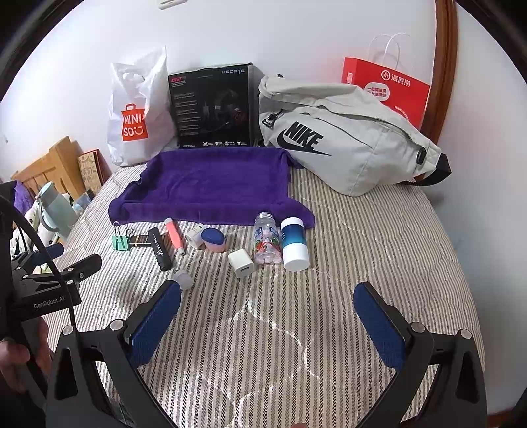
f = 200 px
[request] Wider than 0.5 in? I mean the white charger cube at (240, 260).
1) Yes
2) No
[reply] 1)
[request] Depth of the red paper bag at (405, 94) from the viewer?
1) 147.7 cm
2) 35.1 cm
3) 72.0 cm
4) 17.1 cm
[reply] 2)
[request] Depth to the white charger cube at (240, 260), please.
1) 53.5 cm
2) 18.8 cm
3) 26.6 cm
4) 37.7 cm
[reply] 3)
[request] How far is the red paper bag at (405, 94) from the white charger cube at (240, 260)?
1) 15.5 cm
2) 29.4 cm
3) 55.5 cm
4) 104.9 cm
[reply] 3)
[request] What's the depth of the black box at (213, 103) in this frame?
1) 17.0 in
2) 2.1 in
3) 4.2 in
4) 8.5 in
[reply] 1)
